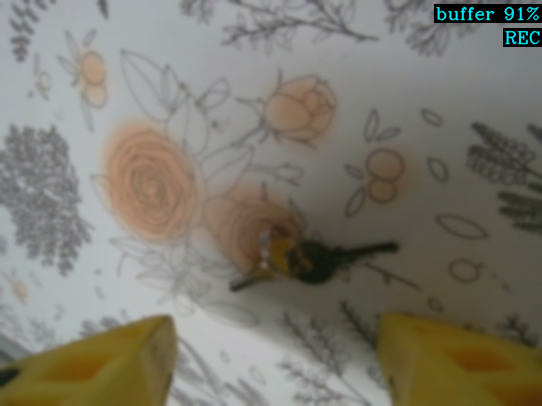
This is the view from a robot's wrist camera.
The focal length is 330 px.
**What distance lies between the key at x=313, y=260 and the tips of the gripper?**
0.9 inches away.

